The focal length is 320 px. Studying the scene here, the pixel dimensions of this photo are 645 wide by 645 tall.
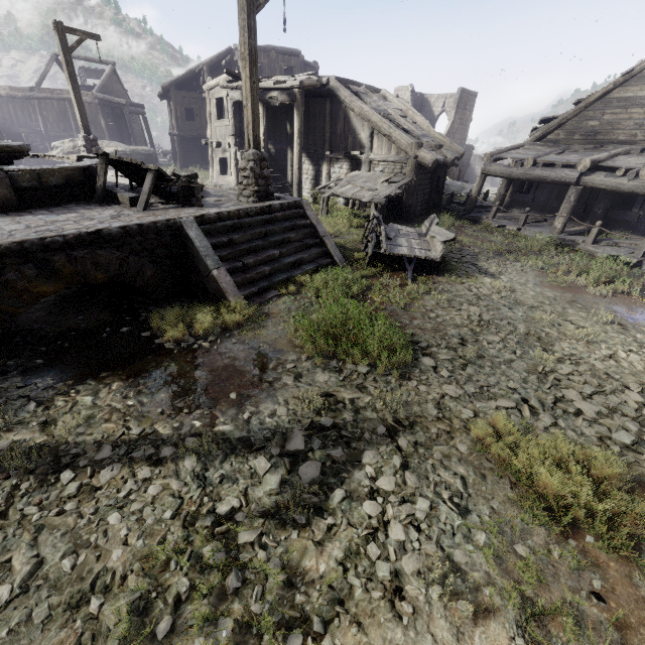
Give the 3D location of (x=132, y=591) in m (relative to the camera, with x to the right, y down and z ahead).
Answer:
(-1.46, 2.07, 2.49)

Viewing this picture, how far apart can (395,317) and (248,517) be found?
4665mm

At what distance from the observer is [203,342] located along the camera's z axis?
5504 mm

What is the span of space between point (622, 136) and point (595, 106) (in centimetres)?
180

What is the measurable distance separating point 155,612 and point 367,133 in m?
17.1

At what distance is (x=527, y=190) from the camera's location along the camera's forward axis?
17.2 m

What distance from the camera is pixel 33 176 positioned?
6699 mm

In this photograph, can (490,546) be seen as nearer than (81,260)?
Yes

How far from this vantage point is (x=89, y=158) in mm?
9508

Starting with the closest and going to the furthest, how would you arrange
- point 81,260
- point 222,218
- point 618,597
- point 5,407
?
point 618,597
point 5,407
point 81,260
point 222,218

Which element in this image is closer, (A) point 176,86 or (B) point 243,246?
(B) point 243,246

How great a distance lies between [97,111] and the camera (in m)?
27.3

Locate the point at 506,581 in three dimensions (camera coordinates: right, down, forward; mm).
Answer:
(1495, 2101, 2621)

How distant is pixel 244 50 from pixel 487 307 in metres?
8.05

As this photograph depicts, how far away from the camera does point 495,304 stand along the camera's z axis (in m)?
7.49

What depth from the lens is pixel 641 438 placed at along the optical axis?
4133 mm

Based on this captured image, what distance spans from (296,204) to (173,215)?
3.53m

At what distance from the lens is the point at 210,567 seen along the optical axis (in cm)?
263

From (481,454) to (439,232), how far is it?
6691 mm

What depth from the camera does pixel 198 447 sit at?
3557 mm

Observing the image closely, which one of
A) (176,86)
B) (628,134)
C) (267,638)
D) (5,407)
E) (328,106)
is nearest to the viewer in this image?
(267,638)

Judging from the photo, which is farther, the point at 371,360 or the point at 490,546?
the point at 371,360

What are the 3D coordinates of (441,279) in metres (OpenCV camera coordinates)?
(3.22, -1.16, 8.70)
